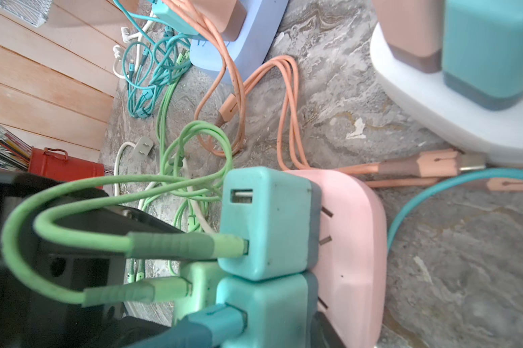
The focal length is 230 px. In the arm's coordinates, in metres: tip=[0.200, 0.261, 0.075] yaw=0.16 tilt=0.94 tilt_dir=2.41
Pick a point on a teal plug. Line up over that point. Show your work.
Teal plug: at (266, 332)
Where the gripper would land: (256, 326)
Error right in the image ≈ 0.014 m
Error up in the image ≈ 0.003 m
Image right, in the arm's axes = (cos(yaw), sin(yaw)) = (cos(0.16), sin(0.16)) = (0.987, 0.159)
Image up, in the arm's axes = (-sin(yaw), cos(yaw)) = (-0.159, 0.987)
Move = error right × image right + error up × image up = 0.014 × (0.987, 0.159) + 0.003 × (-0.159, 0.987) = (0.013, 0.005) m
Goal = tip + move = (0.200, 0.261) + (0.013, 0.005) = (0.213, 0.266) m
Length of the move = √(0.013² + 0.005²) = 0.014 m
Lined up to begin with (within 0.02 m)? 0.014 < 0.02, so yes
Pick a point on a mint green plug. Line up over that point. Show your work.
Mint green plug: at (201, 279)
Where the gripper would land: (256, 326)
Error right in the image ≈ -0.020 m
Error up in the image ≈ 0.017 m
Image right, in the arm's axes = (cos(yaw), sin(yaw)) = (cos(0.16), sin(0.16)) = (0.987, 0.159)
Image up, in the arm's axes = (-sin(yaw), cos(yaw)) = (-0.159, 0.987)
Move = error right × image right + error up × image up = -0.020 × (0.987, 0.159) + 0.017 × (-0.159, 0.987) = (-0.022, 0.014) m
Goal = tip + move = (0.200, 0.261) + (-0.022, 0.014) = (0.178, 0.275) m
Length of the move = √((-0.022)² + 0.014²) = 0.026 m
Lined up to begin with (within 0.02 m)? 0.026 ≥ 0.02, so no
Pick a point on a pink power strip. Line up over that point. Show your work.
Pink power strip: at (353, 245)
Where the gripper would land: (256, 326)
Error right in the image ≈ 0.032 m
Error up in the image ≈ 0.031 m
Image right, in the arm's axes = (cos(yaw), sin(yaw)) = (cos(0.16), sin(0.16)) = (0.987, 0.159)
Image up, in the arm's axes = (-sin(yaw), cos(yaw)) = (-0.159, 0.987)
Move = error right × image right + error up × image up = 0.032 × (0.987, 0.159) + 0.031 × (-0.159, 0.987) = (0.027, 0.036) m
Goal = tip + move = (0.200, 0.261) + (0.027, 0.036) = (0.227, 0.297) m
Length of the move = √(0.027² + 0.036²) = 0.045 m
Lined up to begin with (within 0.02 m)? 0.045 ≥ 0.02, so no
